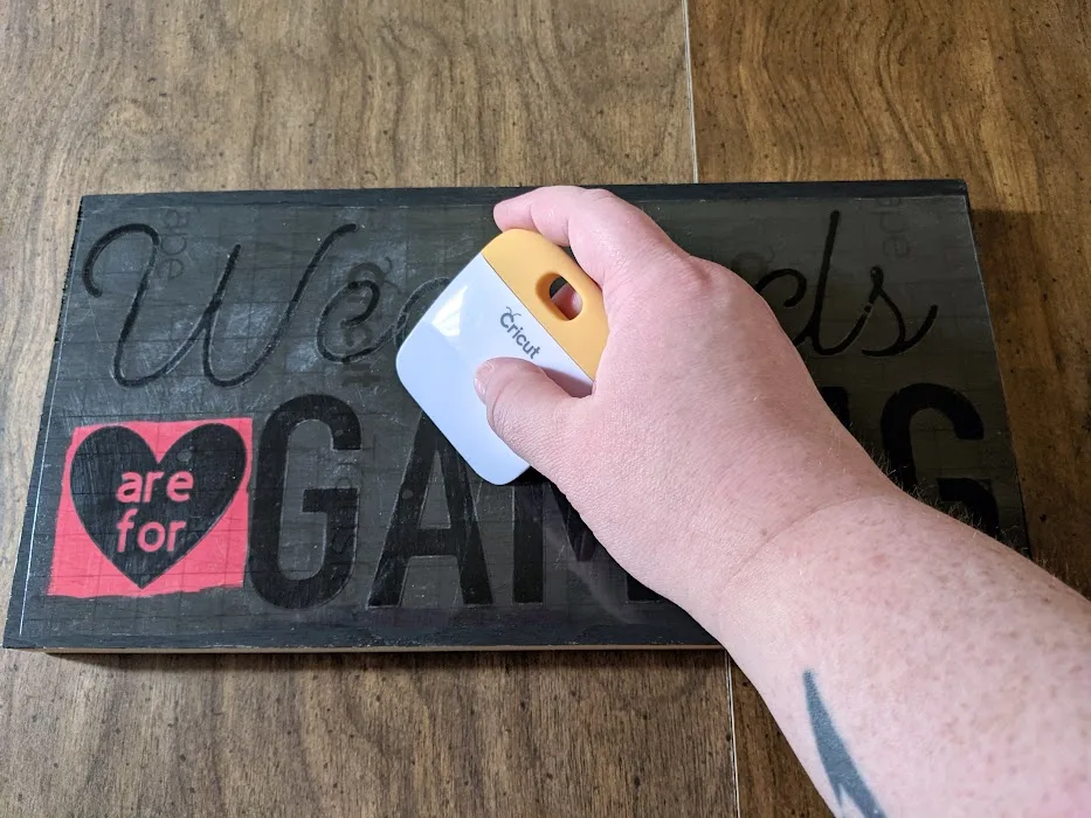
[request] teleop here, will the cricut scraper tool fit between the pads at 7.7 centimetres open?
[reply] yes
